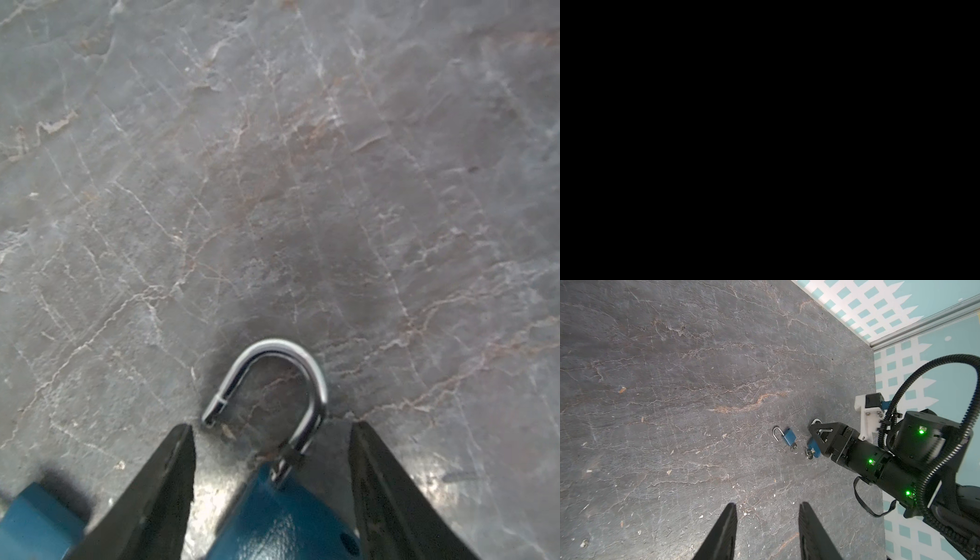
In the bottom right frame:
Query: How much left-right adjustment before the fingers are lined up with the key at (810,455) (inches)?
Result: My estimate is 4.1 inches to the right.
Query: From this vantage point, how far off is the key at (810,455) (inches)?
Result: Somewhere near 15.4 inches.
